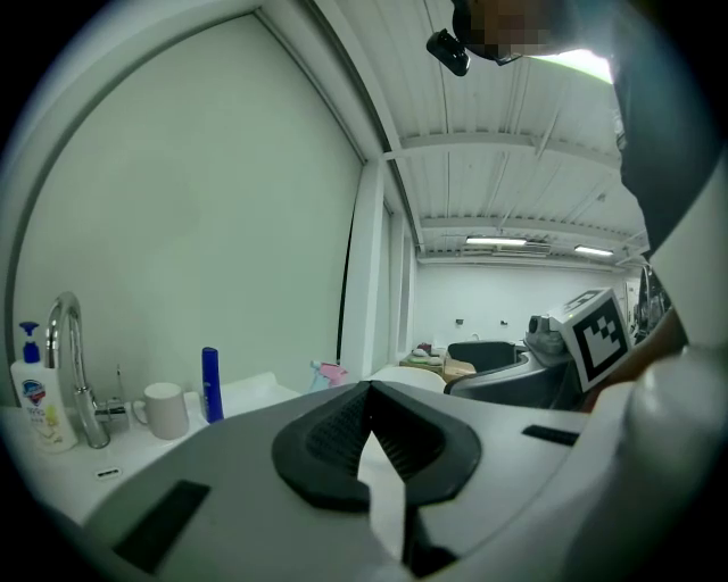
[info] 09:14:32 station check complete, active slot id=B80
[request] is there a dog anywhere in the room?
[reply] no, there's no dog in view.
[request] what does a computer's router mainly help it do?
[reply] connect to other networks, like the internet
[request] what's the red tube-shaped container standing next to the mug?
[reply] it's blue, not red
[request] depth of the point at (395, 333) relative to the spray bottle at (330, 374), how much more
(Unit: feet)
[reply] That's about 6.0 feet.
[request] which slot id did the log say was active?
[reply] the log gives the active slot id as B80.
[request] in the picture how much farther away the point at (383, 285) is than the point at (423, 363)
(Unit: feet)
[reply] 1.2 feet more distance.
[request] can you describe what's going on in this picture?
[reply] it's a wide fisheye view from a gripper in a bright white room with a beamed ceiling and strip lights. there's a sink area on the left with some toiletries and a mug, and a person leans in at the upper right with their face blurred out. a black and white square marker shows on the right side.
